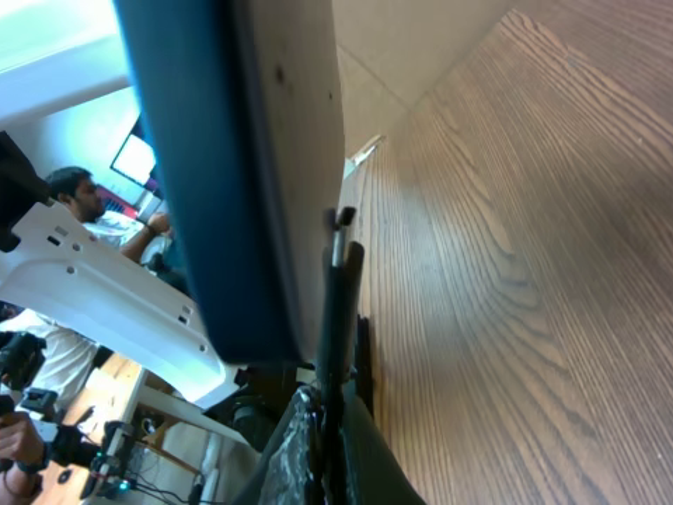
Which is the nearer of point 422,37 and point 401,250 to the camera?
point 401,250

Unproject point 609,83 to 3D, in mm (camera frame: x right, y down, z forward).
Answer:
(273, -169, 448)

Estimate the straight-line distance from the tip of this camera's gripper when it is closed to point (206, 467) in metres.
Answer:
2.79

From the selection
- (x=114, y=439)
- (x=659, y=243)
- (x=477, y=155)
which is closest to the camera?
(x=659, y=243)

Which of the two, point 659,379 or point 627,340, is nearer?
point 659,379

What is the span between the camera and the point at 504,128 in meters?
0.56

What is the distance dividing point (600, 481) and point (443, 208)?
36.0 centimetres

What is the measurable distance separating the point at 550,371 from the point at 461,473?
0.11 metres

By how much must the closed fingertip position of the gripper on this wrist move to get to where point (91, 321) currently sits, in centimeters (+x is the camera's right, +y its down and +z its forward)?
(-17.8, 1.6, 23.4)

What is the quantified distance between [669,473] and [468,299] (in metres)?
0.22

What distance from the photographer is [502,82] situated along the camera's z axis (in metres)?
0.62

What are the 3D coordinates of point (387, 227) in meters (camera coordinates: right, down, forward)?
(0.075, -0.036, 0.670)

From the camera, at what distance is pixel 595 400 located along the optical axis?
0.30 meters

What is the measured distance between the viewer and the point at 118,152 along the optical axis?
2681mm

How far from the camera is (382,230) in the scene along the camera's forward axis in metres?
0.69

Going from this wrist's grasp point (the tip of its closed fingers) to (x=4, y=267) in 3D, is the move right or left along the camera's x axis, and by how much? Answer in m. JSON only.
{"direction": "left", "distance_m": 0.213}

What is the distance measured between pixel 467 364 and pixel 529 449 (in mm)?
100

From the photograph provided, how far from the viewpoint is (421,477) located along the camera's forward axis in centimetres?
39.0

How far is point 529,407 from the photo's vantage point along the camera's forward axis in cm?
34.1

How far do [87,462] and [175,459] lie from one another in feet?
4.68

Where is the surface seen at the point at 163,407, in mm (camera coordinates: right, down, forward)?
(-676, 605, 1775)

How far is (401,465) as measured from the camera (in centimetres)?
41.5

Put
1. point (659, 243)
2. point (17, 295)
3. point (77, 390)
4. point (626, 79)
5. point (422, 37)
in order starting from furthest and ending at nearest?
1. point (77, 390)
2. point (422, 37)
3. point (626, 79)
4. point (659, 243)
5. point (17, 295)

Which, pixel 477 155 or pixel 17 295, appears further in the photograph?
pixel 477 155

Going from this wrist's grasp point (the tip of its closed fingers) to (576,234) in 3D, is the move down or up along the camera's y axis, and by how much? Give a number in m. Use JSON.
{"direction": "up", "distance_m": 0.049}

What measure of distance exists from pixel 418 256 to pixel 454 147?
177 millimetres

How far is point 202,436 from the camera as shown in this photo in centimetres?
269.1
